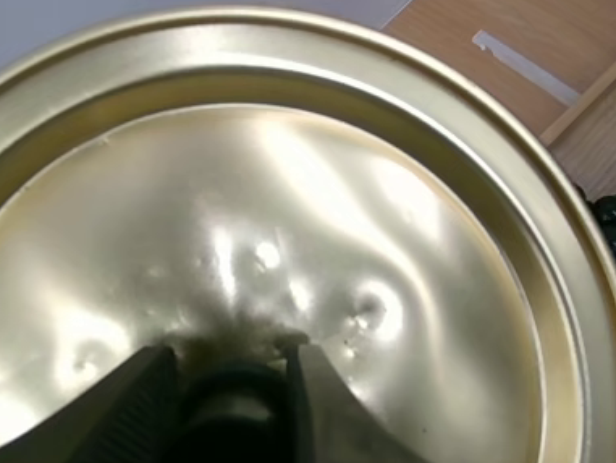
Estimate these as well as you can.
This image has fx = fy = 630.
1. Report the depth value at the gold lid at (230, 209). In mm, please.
about 147 millimetres
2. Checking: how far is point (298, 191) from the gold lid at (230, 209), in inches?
about 0.6 inches
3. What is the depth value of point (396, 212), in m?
about 0.147 metres
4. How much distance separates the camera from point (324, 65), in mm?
about 143 millimetres
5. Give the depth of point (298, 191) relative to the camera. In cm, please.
about 14.7 centimetres
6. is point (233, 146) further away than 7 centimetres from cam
yes
